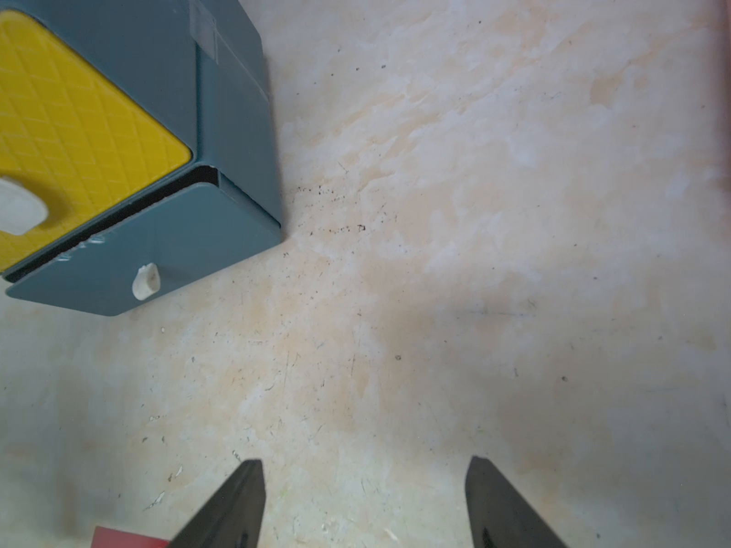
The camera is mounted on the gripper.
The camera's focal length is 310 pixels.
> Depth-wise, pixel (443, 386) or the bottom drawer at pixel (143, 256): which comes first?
Pixel (443, 386)
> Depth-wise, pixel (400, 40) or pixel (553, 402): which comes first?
Pixel (553, 402)
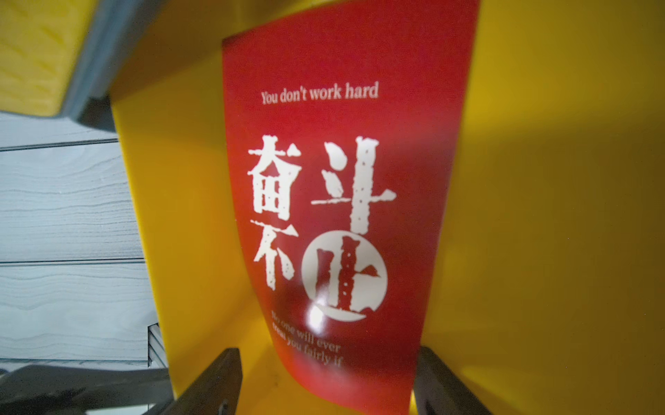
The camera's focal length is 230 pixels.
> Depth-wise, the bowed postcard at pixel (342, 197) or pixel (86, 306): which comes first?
The bowed postcard at pixel (342, 197)
